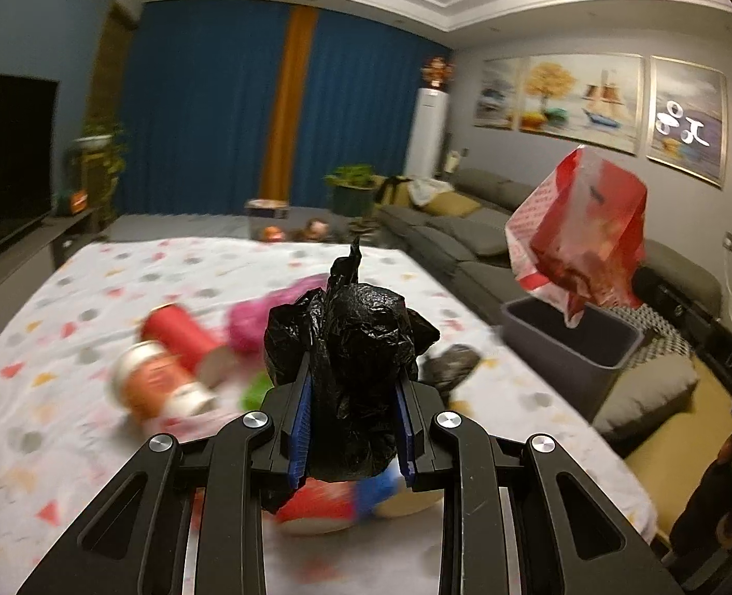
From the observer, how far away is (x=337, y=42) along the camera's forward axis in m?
2.541

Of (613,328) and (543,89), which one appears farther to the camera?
(543,89)

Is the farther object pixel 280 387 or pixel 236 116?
pixel 236 116

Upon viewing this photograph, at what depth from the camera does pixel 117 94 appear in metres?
1.905

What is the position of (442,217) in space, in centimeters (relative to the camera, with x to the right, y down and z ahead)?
(57.9, -59.2, 227.0)

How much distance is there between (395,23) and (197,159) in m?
2.633

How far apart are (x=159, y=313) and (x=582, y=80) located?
282.7 cm

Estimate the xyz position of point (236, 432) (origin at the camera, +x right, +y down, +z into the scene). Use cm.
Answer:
(-3.3, 3.5, 7.1)

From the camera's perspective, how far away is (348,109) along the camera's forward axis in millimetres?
2973

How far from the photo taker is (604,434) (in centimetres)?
53.2

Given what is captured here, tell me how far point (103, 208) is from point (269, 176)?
1768 millimetres

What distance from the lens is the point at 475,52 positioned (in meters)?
2.597

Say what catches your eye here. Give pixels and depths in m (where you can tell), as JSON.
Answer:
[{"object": "pink wad", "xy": [263, 316]}, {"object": "black bag", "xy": [350, 362], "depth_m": 0.104}]

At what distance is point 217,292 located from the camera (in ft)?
1.486

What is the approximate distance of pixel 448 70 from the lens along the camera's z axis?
280.4 cm

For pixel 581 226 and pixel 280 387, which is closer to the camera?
pixel 280 387

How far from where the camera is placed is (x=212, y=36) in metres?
2.063

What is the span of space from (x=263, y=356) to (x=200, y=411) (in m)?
0.140
